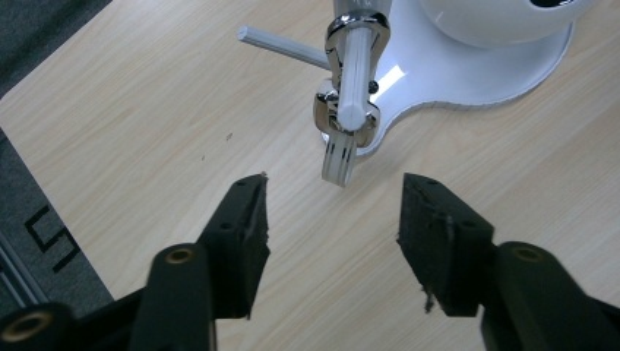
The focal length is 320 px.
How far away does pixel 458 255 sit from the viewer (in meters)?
0.071

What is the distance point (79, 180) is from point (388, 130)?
0.316 meters

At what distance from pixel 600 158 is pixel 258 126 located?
304mm

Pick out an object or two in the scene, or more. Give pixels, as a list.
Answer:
- silver clip (372, 119)
- white peg (353, 69)

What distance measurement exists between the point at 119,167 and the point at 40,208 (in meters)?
0.982

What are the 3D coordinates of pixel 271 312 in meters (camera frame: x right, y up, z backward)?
(-0.036, -0.125, -0.291)

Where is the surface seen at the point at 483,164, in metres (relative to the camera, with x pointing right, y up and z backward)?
(0.154, 0.010, -0.282)

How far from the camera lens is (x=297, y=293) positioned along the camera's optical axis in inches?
11.40

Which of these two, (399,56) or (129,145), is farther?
(129,145)

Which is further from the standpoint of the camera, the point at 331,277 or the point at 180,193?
the point at 180,193

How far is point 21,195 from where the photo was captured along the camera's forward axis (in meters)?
1.034

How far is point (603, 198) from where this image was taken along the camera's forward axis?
26.8 cm

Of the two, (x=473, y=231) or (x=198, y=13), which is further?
(x=198, y=13)

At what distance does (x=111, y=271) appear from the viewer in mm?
315

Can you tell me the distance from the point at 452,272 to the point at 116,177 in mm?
339

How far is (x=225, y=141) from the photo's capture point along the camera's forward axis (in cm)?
31.2

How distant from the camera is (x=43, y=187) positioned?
0.333 metres

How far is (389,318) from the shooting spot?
27.8cm
